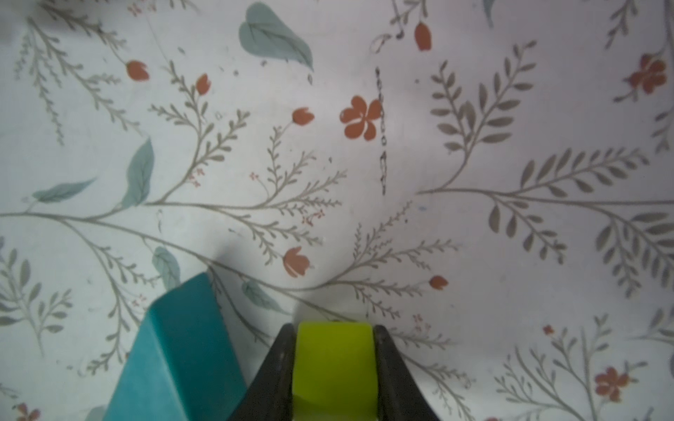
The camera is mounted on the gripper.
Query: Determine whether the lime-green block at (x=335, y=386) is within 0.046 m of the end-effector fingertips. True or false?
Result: true
